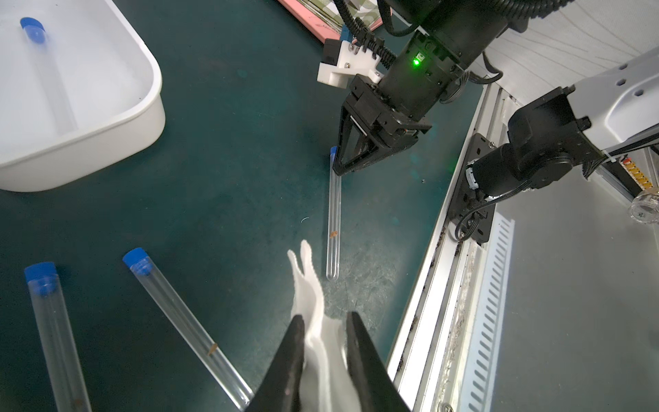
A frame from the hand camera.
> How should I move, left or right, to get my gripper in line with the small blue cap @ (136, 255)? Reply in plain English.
The side of the gripper that the small blue cap @ (136, 255) is on is the left.
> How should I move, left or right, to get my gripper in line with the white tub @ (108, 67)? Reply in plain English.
The side of the gripper that the white tub @ (108, 67) is on is the left.
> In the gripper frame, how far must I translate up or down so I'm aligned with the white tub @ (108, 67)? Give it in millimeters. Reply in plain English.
On the wrist cam picture, the white tub @ (108, 67) is away from where the fingers aim, vertically, by 94 millimetres up.
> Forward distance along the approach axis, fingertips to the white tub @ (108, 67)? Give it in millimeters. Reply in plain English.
Along the tool axis, the white tub @ (108, 67) sits beyond the tool tip by 232 millimetres.
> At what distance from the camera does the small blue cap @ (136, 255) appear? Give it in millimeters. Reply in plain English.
Looking through the camera, the small blue cap @ (136, 255) is about 202 millimetres away.
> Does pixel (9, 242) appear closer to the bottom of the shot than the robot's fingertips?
No.
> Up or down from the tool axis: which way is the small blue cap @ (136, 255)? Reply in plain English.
To aim directly at the small blue cap @ (136, 255), the end effector must shift, in its own frame, down.
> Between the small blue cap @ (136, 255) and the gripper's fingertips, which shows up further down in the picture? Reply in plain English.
The gripper's fingertips are further down in the picture.
